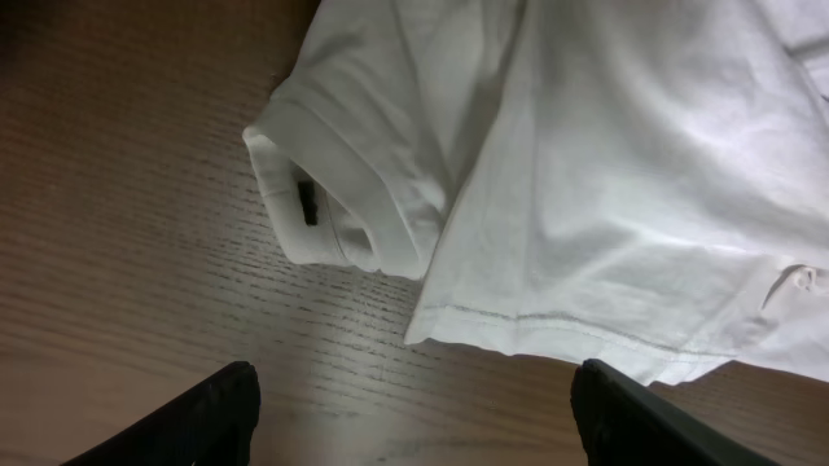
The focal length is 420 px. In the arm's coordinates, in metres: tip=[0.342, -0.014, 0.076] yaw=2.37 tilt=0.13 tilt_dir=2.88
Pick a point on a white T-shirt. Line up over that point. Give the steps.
White T-shirt: at (605, 124)
Spot straight below the gripper: (394, 246)
Error right in the image ≈ 0.080 m
Error up in the image ≈ 0.046 m
Image right, in the arm's axes = (cos(yaw), sin(yaw)) = (cos(2.37), sin(2.37)) = (-0.717, 0.697)
Image up, in the arm's axes = (-sin(yaw), cos(yaw)) = (-0.697, -0.717)
Move = error right × image right + error up × image up = 0.080 × (-0.717, 0.697) + 0.046 × (-0.697, -0.717) = (-0.089, 0.023) m
Target = tip + move = (0.342, -0.014) + (-0.089, 0.023) = (0.253, 0.009) m
Length of the move = √((-0.089)² + 0.023²) = 0.092 m
Lined up to begin with (within 0.02 m)? 0.092 ≥ 0.02, so no
